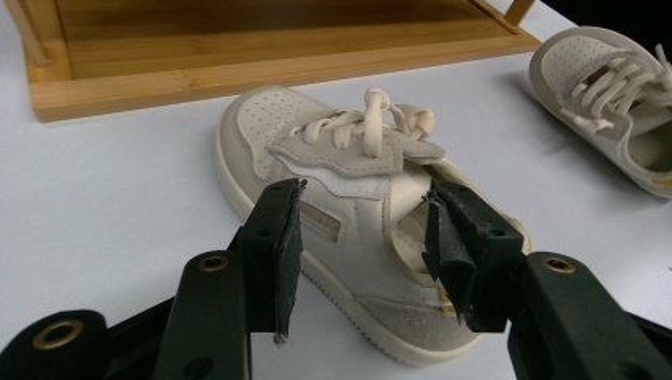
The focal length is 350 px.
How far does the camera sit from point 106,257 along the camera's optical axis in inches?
5.76

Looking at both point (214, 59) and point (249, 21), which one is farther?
point (249, 21)

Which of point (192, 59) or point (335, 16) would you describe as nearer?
point (192, 59)

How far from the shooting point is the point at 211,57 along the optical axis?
23.8 centimetres

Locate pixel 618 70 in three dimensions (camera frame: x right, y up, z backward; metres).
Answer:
(0.204, 0.087, -0.246)

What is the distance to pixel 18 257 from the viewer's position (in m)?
0.14

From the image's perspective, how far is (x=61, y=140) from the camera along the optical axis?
0.18m

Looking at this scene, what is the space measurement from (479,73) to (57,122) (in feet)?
1.09

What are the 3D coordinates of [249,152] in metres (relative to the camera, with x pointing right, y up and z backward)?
(-0.040, 0.017, -0.159)

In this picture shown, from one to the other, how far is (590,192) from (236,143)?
26.0 cm

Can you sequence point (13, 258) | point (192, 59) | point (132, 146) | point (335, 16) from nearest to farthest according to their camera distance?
point (13, 258) → point (132, 146) → point (192, 59) → point (335, 16)

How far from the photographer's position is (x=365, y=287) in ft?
0.43

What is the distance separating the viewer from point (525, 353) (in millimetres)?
68

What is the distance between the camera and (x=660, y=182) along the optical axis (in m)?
0.25

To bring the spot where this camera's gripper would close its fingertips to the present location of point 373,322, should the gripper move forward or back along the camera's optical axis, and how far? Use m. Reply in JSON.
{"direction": "forward", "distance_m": 0.025}

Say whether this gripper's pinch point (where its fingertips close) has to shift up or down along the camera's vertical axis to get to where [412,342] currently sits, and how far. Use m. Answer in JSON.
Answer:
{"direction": "down", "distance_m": 0.053}

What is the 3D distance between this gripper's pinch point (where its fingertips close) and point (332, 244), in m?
0.03

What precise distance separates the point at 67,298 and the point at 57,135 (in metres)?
0.09

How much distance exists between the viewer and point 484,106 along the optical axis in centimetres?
29.6

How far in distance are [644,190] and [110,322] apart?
0.37 metres

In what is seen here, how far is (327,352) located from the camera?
145mm

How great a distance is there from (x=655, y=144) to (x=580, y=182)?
6.1cm

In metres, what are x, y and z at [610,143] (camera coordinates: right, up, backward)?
(0.202, 0.035, -0.251)

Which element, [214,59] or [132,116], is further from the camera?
[214,59]

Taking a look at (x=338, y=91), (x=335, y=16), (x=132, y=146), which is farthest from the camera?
(x=335, y=16)

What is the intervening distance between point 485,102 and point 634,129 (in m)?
0.11

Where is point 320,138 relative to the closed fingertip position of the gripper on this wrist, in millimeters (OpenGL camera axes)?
(-15, 27, -20)
